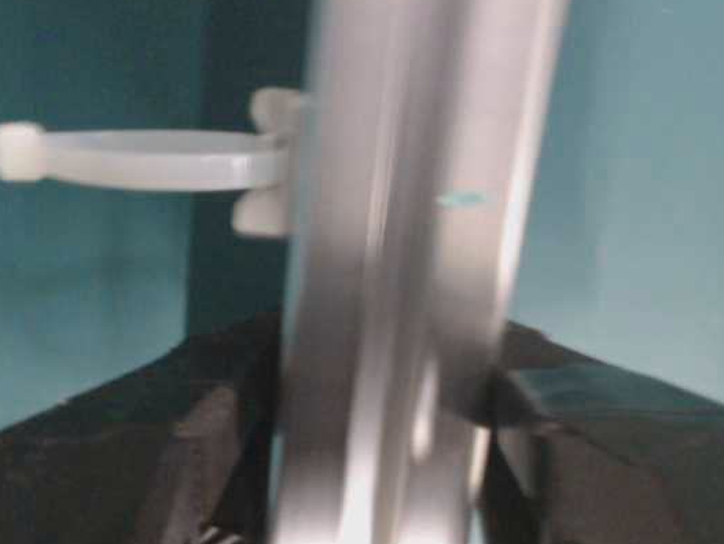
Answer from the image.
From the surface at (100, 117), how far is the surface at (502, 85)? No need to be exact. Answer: Approximately 9 cm.
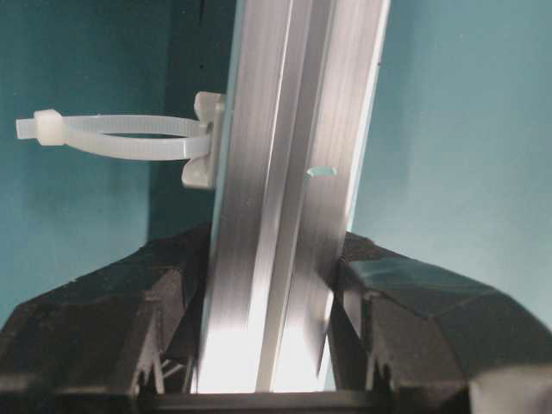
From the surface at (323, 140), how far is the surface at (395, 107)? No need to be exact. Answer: Approximately 6 cm.
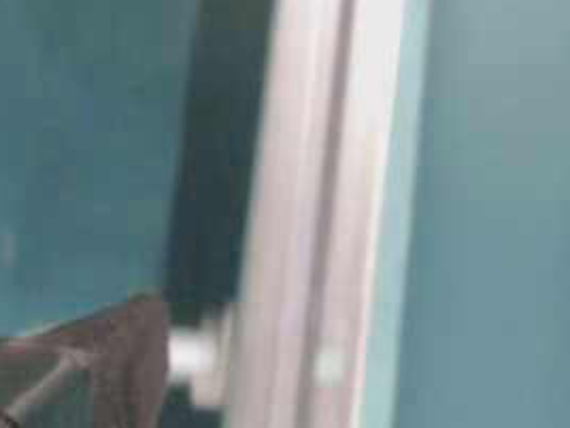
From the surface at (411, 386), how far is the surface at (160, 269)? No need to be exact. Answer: Approximately 7 cm.
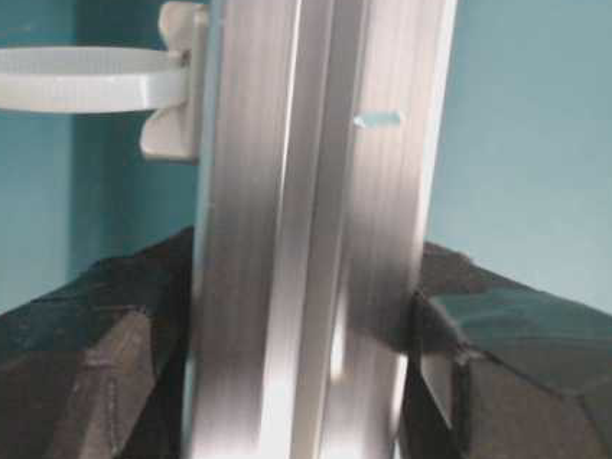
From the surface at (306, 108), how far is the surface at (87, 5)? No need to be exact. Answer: Approximately 9 cm.
